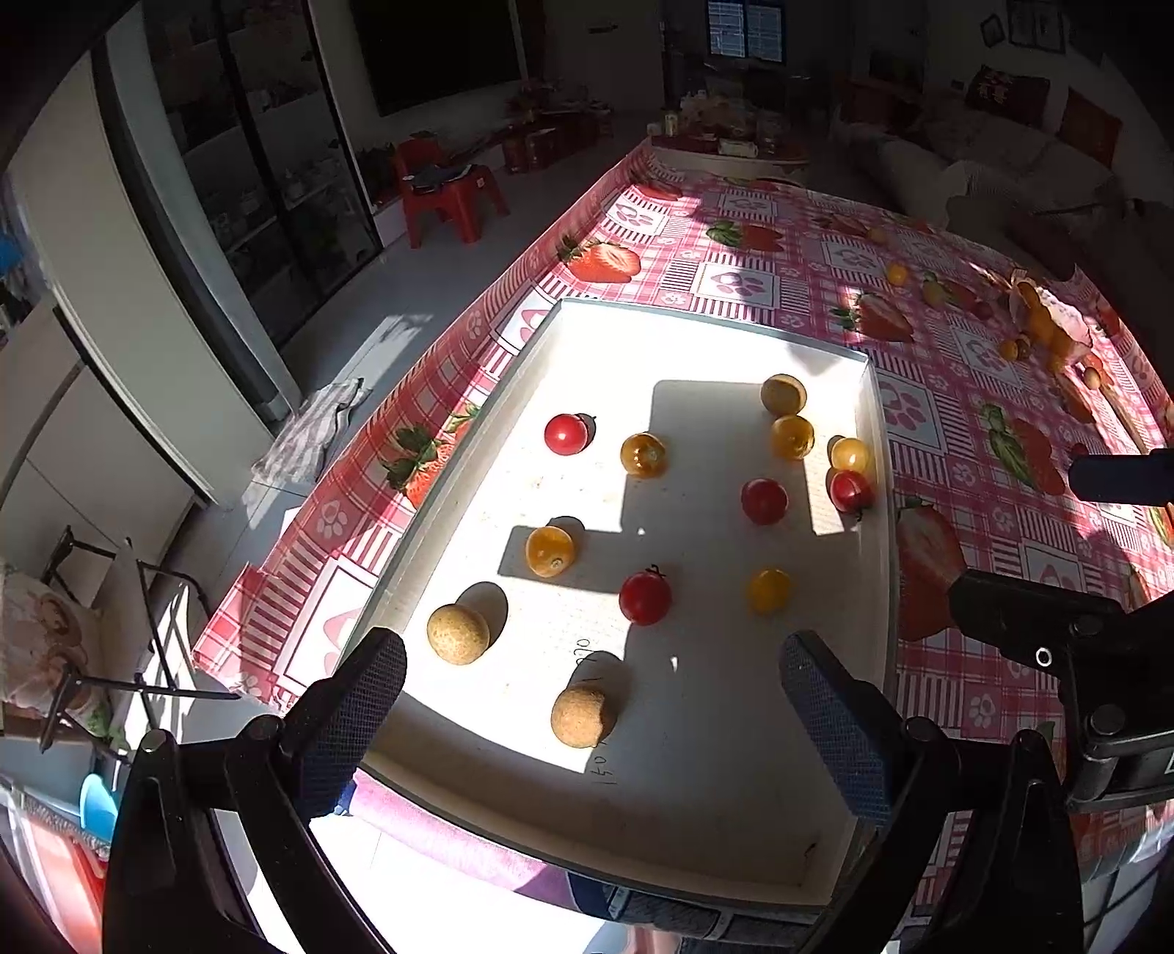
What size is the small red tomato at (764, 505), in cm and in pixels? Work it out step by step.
Physical span: about 2.2 cm
Opposite edges: (764, 478), (764, 525)
Span in pixels = 525 - 478 = 47 px
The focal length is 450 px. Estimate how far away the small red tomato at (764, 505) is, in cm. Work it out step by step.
Distance = focal length * physical span / span in pixels = 450 * 2.2 / 47 = 21.1 cm
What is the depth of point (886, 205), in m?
1.687
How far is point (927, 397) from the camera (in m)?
0.258
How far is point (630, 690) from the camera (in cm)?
17.3
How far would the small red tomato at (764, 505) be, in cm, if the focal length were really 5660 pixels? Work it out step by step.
Distance = focal length * physical span / span in pixels = 5660 * 2.2 / 47 = 264.9 cm
